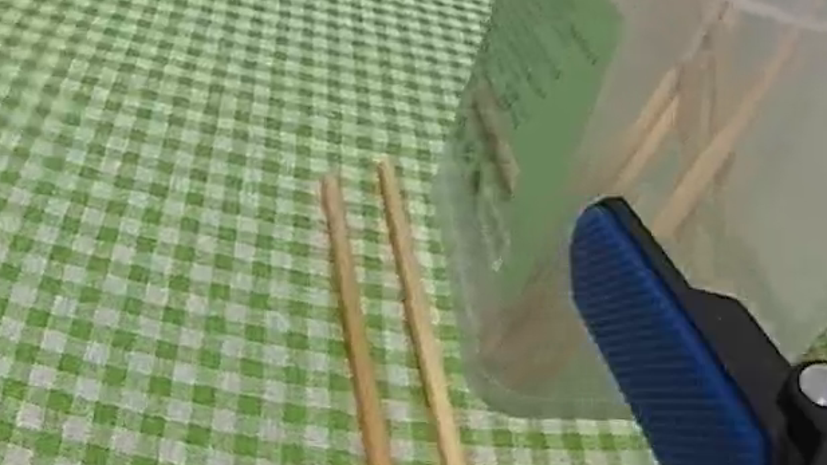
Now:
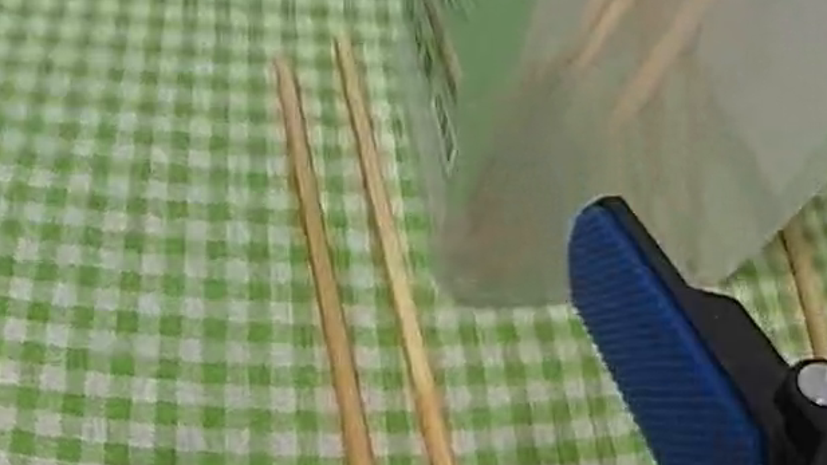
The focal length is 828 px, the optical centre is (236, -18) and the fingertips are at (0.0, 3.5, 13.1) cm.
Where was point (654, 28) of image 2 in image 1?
[702, 136]
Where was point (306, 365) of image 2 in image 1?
[340, 449]
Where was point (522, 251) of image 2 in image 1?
[564, 348]
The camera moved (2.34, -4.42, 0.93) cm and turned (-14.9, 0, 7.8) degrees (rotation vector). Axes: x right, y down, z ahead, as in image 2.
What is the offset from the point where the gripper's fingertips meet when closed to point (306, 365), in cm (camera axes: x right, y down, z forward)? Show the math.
In image 1: (340, 449)
Lens distortion: too large to triangulate
Depth ≈ 23.2 cm
Right of the camera ≈ 2.1 cm
Down from the camera ≈ 11.7 cm
From the fingertips = (right, down, depth) - fingertips = (2.1, 11.7, 23.2) - (0.0, 3.5, 13.1) = (2.1, 8.2, 10.1) cm
Would the fingertips close on that exact spot? no
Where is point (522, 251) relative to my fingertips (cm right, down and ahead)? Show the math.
In image 1: (564, 348)
Lens distortion: too large to triangulate
Depth ≈ 22.6 cm
Right of the camera ≈ 8.5 cm
Down from the camera ≈ 8.0 cm
From the fingertips = (right, down, depth) - fingertips = (8.5, 8.0, 22.6) - (0.0, 3.5, 13.1) = (8.5, 4.5, 9.5) cm
Would the fingertips close on that exact spot? no
